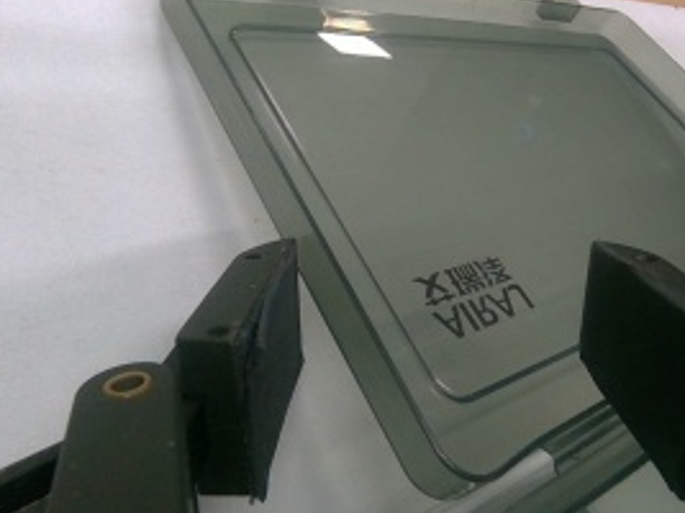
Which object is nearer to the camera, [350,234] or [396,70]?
[350,234]

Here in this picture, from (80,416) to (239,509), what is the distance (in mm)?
48

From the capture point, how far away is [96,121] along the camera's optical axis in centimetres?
12.1

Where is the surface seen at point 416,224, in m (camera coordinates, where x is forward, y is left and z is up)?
(0.133, -0.018, 0.008)

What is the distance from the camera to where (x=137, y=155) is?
12.1 cm

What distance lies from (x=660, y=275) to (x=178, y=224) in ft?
0.294

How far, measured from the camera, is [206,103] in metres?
0.135

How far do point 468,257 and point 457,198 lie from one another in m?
0.022

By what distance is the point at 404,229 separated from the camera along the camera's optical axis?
130 millimetres

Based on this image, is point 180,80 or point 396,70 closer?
point 180,80

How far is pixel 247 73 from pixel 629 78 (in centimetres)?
17.4

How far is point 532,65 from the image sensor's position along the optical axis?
0.204 metres

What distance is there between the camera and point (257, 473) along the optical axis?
71 mm

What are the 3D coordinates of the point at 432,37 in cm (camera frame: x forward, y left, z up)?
(18.7, -3.0, 7.3)

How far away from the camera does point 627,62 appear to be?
23.6 cm

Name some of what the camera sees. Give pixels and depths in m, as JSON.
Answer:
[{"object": "lid", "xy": [486, 170], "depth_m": 0.163}]

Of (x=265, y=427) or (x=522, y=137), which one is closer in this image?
(x=265, y=427)

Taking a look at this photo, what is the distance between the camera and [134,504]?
0.148ft
